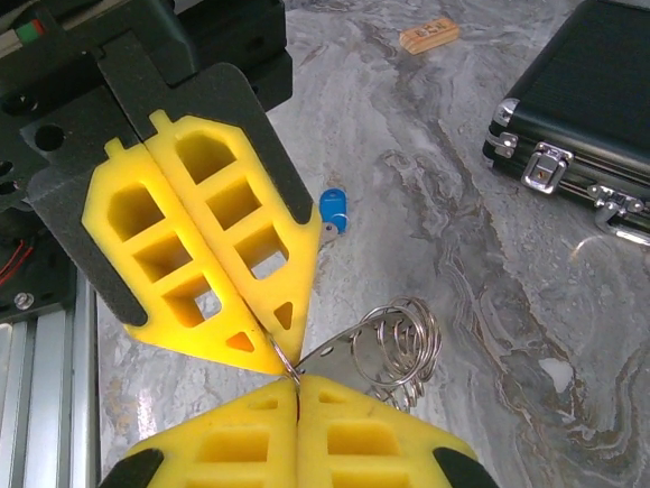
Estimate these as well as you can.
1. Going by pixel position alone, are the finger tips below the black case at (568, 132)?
yes
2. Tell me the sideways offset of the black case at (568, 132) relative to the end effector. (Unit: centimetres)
19.6 right
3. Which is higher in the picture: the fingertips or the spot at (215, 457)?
the fingertips
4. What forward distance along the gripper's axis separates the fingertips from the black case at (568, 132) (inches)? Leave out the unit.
9.4
